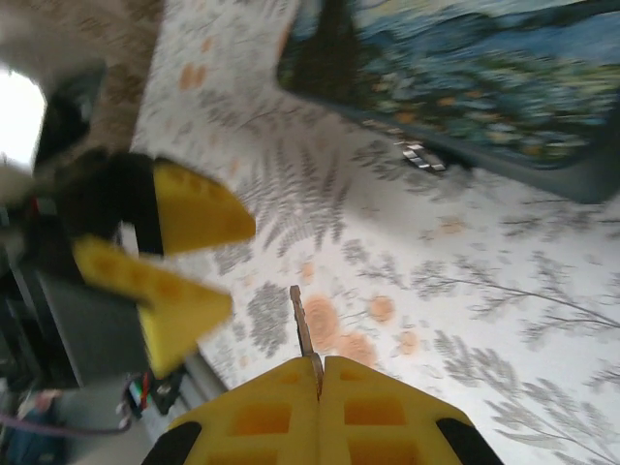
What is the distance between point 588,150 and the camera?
0.109m

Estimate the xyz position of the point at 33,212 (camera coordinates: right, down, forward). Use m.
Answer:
(-0.116, -0.008, 0.155)

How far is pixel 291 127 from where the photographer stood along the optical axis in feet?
1.087

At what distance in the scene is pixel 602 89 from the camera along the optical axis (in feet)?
0.356

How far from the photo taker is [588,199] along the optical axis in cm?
16.4

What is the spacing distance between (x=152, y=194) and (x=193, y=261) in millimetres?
237

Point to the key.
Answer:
[301, 325]

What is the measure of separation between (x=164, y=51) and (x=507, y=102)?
0.573m

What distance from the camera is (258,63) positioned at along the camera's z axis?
0.380 meters

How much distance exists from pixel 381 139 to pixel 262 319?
7.13 inches

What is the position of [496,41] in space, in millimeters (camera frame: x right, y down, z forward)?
(65, -67, 132)

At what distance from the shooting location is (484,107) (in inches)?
5.21

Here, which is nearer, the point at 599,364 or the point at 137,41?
the point at 599,364

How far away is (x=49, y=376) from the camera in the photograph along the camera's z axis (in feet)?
0.511

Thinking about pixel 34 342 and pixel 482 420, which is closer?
pixel 34 342

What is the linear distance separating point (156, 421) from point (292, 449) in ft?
1.572

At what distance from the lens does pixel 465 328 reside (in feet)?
0.676
